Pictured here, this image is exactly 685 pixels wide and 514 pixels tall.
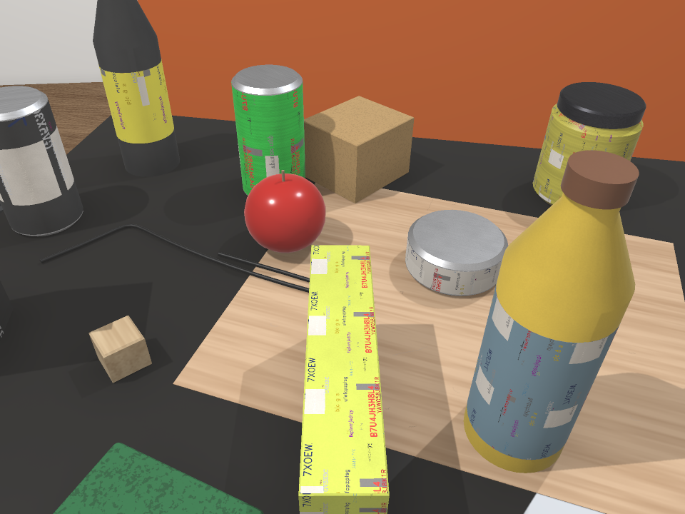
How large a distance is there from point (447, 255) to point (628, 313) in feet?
0.512

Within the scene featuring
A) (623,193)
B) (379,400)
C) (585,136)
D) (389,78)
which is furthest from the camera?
(389,78)

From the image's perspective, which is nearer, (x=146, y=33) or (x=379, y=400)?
(x=379, y=400)

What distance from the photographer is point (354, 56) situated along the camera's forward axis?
790 mm

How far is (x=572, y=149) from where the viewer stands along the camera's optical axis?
53.8 centimetres

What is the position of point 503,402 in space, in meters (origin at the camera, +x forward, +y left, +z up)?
(0.324, -0.091, -0.082)

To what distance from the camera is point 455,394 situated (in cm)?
39.9

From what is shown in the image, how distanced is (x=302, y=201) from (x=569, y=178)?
26.4 cm

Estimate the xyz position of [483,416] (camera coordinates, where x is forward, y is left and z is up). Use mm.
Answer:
(345, -85, -96)

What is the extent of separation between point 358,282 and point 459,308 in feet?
0.466

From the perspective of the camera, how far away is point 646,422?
1.259 ft

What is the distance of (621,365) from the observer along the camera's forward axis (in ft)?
1.386

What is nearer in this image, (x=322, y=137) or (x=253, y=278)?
(x=253, y=278)

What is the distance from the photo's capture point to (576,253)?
0.262 meters

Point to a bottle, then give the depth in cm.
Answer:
(553, 318), 27.3 cm

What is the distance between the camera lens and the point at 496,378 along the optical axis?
1.049 ft

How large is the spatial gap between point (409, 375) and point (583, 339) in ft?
0.516

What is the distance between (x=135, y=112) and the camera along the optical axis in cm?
57.3
